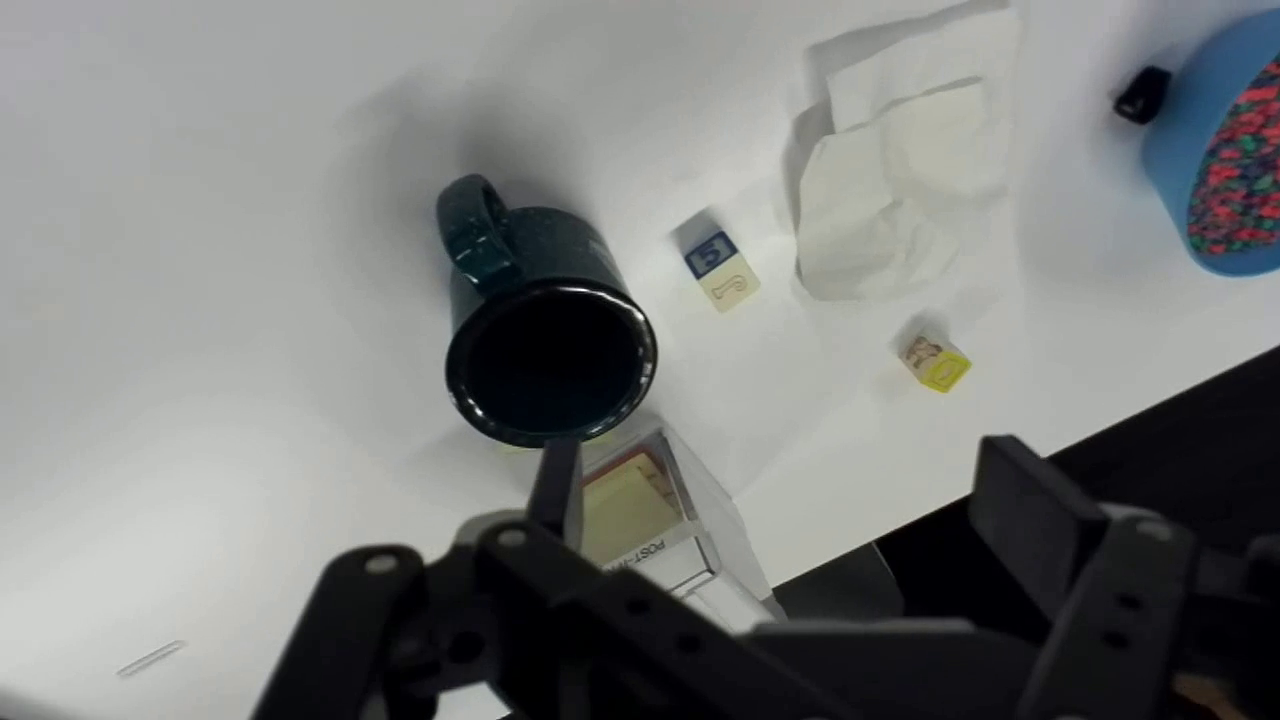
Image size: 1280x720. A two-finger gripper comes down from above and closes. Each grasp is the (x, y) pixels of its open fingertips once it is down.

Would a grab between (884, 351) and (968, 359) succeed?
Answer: Yes

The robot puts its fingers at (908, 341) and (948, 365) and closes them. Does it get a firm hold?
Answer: Yes

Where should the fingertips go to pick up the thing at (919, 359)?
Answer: [[893, 391], [966, 315]]

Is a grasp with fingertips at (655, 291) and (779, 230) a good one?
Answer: No

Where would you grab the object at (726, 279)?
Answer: [[681, 286], [752, 239]]

